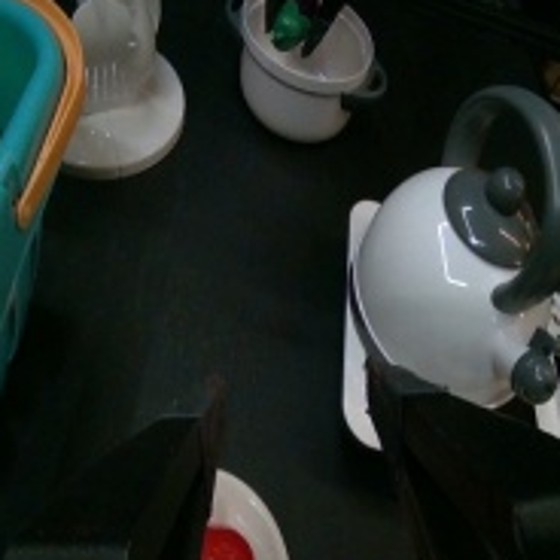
I want the one farther from the camera, the spot at pixel (266, 372) or the white plate at (269, 546).
I'd go with the spot at pixel (266, 372).
Find the distance between the white kettle at (445, 284) and the camera. In centimeters, please.
Depth: 26.9 centimetres.
The spot at pixel (120, 284) is how far from the camera? In centimeters, please.
Maybe 34.9 centimetres.
How far back from the lens is the spot at pixel (135, 278)? In centimeters, please.
It's 35.5 centimetres away.
does the camera sit more than 18 centimetres from the spot at pixel (150, 302)
Answer yes or no.
Yes
